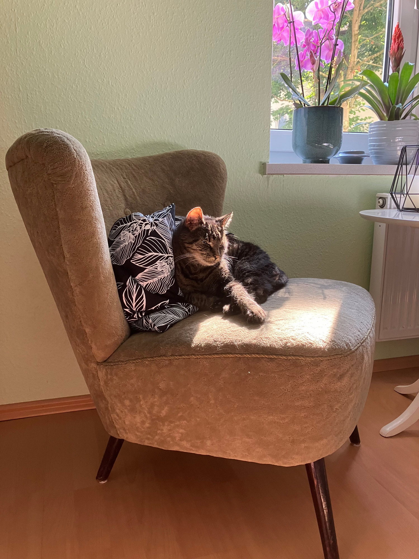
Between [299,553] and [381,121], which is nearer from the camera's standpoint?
[299,553]

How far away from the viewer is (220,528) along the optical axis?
98 cm

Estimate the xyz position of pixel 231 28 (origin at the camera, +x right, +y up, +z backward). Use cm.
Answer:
(8, 88, -142)

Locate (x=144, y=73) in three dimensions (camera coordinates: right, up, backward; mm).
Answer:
(-221, 699, -1370)

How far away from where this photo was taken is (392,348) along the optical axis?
184 centimetres

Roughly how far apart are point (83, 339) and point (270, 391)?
421mm

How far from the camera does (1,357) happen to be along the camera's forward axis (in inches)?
56.4

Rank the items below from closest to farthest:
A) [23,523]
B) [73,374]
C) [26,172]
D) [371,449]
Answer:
[26,172] < [23,523] < [371,449] < [73,374]

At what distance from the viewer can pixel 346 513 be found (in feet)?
3.34

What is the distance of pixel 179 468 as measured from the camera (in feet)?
3.95

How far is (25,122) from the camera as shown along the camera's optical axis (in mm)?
1296

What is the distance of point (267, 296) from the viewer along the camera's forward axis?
1.10 metres

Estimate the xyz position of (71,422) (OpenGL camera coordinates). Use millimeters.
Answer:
(-497, -513, -1455)

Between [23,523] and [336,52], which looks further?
[336,52]

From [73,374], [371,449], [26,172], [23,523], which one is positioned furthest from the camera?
[73,374]

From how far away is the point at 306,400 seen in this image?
818mm

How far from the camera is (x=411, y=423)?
1.31m

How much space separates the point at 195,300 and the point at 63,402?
77 cm

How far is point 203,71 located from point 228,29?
0.55 feet

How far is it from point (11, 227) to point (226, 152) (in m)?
0.80

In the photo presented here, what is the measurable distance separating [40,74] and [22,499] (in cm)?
126

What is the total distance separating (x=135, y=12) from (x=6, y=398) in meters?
1.40

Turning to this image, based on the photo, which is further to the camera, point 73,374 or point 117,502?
point 73,374
